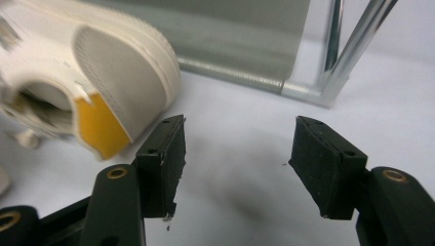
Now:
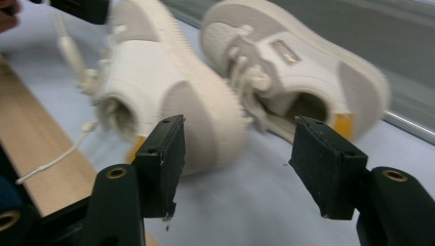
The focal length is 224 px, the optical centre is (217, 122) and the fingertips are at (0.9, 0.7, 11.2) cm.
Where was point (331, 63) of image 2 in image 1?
[68, 31]
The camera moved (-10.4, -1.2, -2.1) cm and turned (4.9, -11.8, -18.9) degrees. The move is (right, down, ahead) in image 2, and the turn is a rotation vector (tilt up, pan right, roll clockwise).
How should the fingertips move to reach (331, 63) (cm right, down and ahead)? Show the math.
Match in image 1: (68, 31)
Lens distortion: small
Corrected for the turn = (68, 31) rotated by (-4.9, 11.8, 18.9) degrees = (159, 29)
Parallax in x = 159 - 331 = -172 px
Pixels from centre = 159 - 217 = -58 px
Depth = (focal length × move right - pixels from centre × move ahead) / parallax = (224 × (-10.4) - (-58) × (-2.1)) / (-172) = (-2329.6 - 121.8) / (-172) = -2451.4 / (-172) = 14.3 cm
Right of the camera = (x - centre x) × depth / focal length = (331 - 217) × 14.3 / 224 = 7.3 cm
Down from the camera = (y - centre y) × depth / focal length = (63 - 122) × 14.3 / 224 = -3.8 cm
From the fingertips = (right, down, depth) - fingertips = (7.3, -3.8, 14.3) - (0.9, 0.7, 11.2) = (6.4, -4.5, 3.1) cm
Would closing now pinch that exact spot? no
